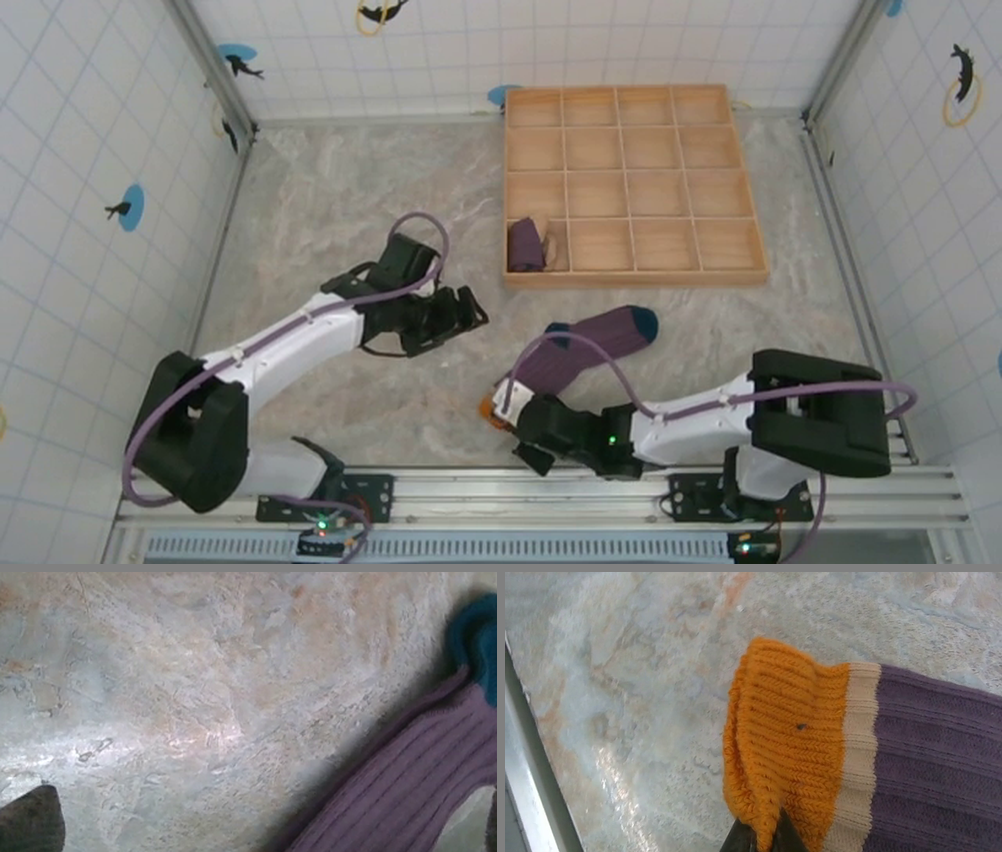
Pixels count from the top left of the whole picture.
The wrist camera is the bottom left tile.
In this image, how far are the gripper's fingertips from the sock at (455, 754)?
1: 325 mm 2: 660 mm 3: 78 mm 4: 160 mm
4
